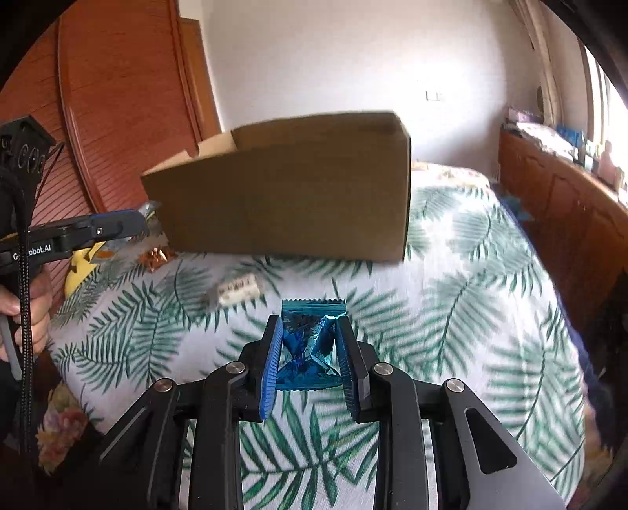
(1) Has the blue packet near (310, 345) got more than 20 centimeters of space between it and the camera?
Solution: nope
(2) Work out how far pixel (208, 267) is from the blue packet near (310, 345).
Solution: ~20.3 centimeters
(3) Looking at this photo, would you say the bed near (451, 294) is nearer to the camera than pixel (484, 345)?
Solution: nope
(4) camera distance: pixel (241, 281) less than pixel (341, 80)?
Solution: yep
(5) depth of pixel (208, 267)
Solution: ~26.9 centimeters
